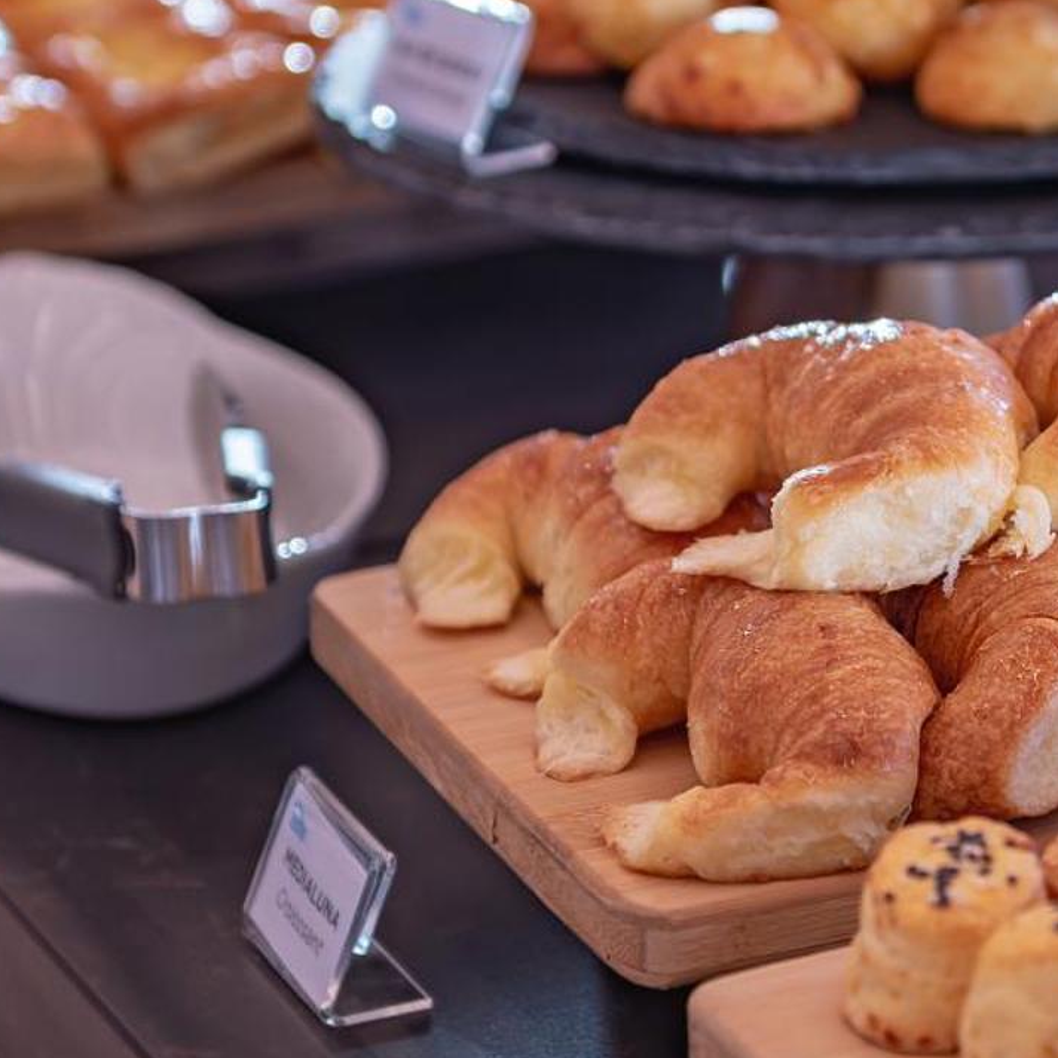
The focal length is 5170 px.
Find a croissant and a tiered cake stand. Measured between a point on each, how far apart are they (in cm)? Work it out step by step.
Croissant: at (835, 456), depth ≈ 128.8 cm
Tiered cake stand: at (889, 150), depth ≈ 148.9 cm
Offset in the image plane ≈ 8.9 cm
Depth offset = 148.9 - 128.8 = 20.1 cm
Distance = sqrt(offset in the image plane^2 + depth offset^2) = sqrt(8.9^2 + 20.1^2) = 22.0 cm
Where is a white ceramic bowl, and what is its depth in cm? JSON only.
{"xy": [83, 418], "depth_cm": 163.6}
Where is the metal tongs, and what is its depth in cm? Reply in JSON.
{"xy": [104, 513], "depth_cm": 142.2}
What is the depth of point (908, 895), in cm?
116.5
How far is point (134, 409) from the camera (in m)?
1.64
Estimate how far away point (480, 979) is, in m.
1.35
